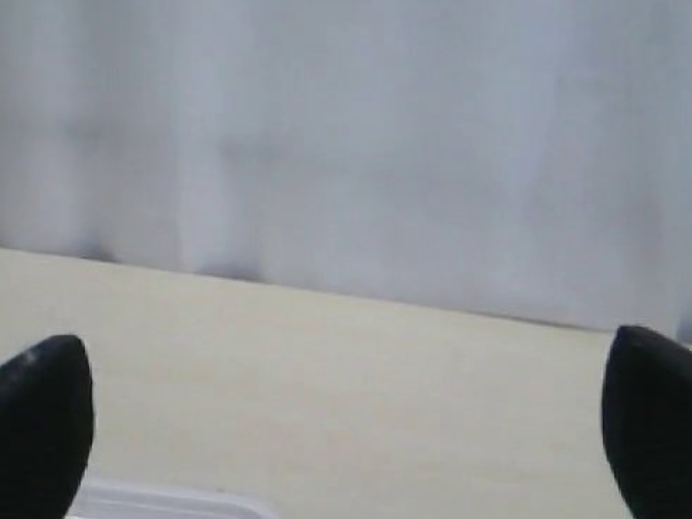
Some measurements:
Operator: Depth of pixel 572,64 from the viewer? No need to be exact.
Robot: Roughly 50cm.
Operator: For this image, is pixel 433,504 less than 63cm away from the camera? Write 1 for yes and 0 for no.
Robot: 1
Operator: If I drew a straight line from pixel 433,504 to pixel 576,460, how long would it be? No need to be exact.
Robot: Roughly 11cm.
